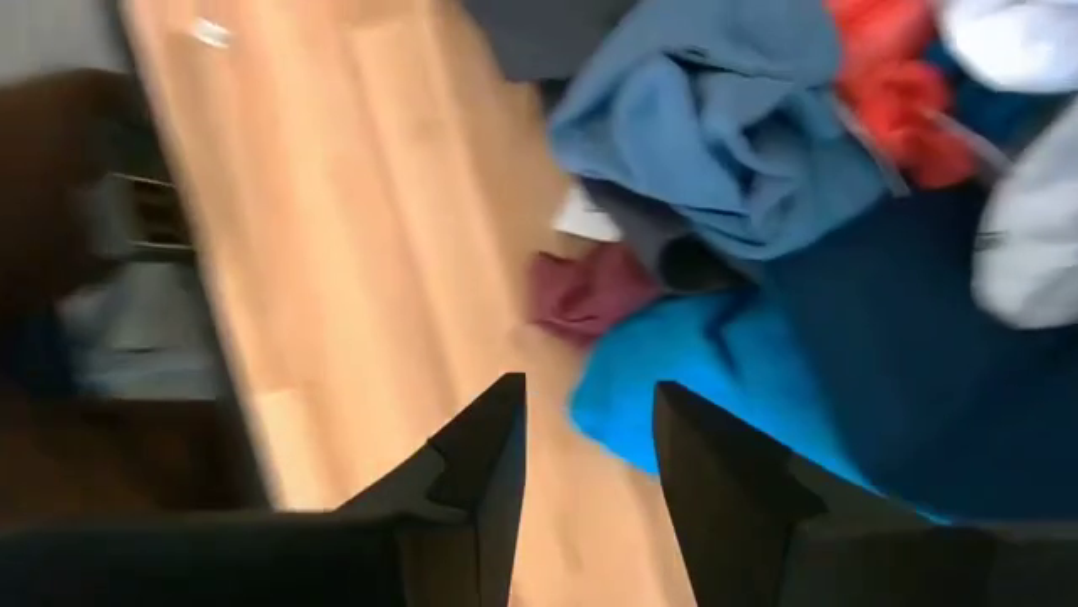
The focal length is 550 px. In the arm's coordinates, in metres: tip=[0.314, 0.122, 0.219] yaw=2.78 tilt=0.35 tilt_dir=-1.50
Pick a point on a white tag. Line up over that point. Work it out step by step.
White tag: at (593, 228)
Spot straight below the gripper: (613, 328)
Gap right in the picture ≈ -0.014 m
Gap up in the picture ≈ 0.056 m
Picture right, in the arm's axes = (cos(yaw), sin(yaw)) = (cos(2.78), sin(2.78)) = (-0.935, 0.354)
Picture up, in the arm's axes = (-sin(yaw), cos(yaw)) = (-0.354, -0.935)
Move = gap right × picture right + gap up × picture up = -0.014 × (-0.935, 0.354) + 0.056 × (-0.354, -0.935) = (-0.007, -0.057) m
Goal = tip + move = (0.314, 0.122) + (-0.007, -0.057) = (0.307, 0.065) m
Length of the move = √((-0.007)² + (-0.057)²) = 0.057 m
Lined up before moving (within 0.02 m)? 0.057 ≥ 0.02, so no
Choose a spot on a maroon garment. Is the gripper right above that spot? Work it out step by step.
Maroon garment: at (578, 302)
Spot straight below the gripper: (613, 328)
Gap right in the picture ≈ -0.020 m
Gap up in the picture ≈ 0.012 m
Picture right, in the arm's axes = (cos(yaw), sin(yaw)) = (cos(2.78), sin(2.78)) = (-0.935, 0.354)
Picture up, in the arm's axes = (-sin(yaw), cos(yaw)) = (-0.354, -0.935)
Move = gap right × picture right + gap up × picture up = -0.020 × (-0.935, 0.354) + 0.012 × (-0.354, -0.935) = (0.014, -0.018) m
Goal = tip + move = (0.314, 0.122) + (0.014, -0.018) = (0.328, 0.104) m
Length of the move = √(0.014² + (-0.018)²) = 0.023 m
Lined up (within 0.02 m)? 0.023 ≥ 0.02, so no
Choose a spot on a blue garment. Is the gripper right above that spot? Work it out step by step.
Blue garment: at (949, 388)
Spot straight below the gripper: (613, 328)
Gap right in the picture ≈ 0.140 m
Gap up in the picture ≈ -0.021 m
Picture right, in the arm's axes = (cos(yaw), sin(yaw)) = (cos(2.78), sin(2.78)) = (-0.935, 0.354)
Picture up, in the arm's axes = (-sin(yaw), cos(yaw)) = (-0.354, -0.935)
Move = gap right × picture right + gap up × picture up = 0.140 × (-0.935, 0.354) + (-0.021) × (-0.354, -0.935) = (-0.123, 0.069) m
Goal = tip + move = (0.314, 0.122) + (-0.123, 0.069) = (0.191, 0.191) m
Length of the move = √((-0.123)² + 0.069²) = 0.141 m
Lined up (within 0.02 m)? 0.141 ≥ 0.02, so no
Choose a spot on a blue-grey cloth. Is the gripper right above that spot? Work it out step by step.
Blue-grey cloth: at (694, 118)
Spot straight below the gripper: (613, 328)
Gap right in the picture ≈ 0.032 m
Gap up in the picture ≈ 0.087 m
Picture right, in the arm's axes = (cos(yaw), sin(yaw)) = (cos(2.78), sin(2.78)) = (-0.935, 0.354)
Picture up, in the arm's axes = (-sin(yaw), cos(yaw)) = (-0.354, -0.935)
Move = gap right × picture right + gap up × picture up = 0.032 × (-0.935, 0.354) + 0.087 × (-0.354, -0.935) = (-0.061, -0.070) m
Goal = tip + move = (0.314, 0.122) + (-0.061, -0.070) = (0.253, 0.052) m
Length of the move = √((-0.061)² + (-0.070)²) = 0.093 m
Lined up (within 0.02 m)? 0.093 ≥ 0.02, so no
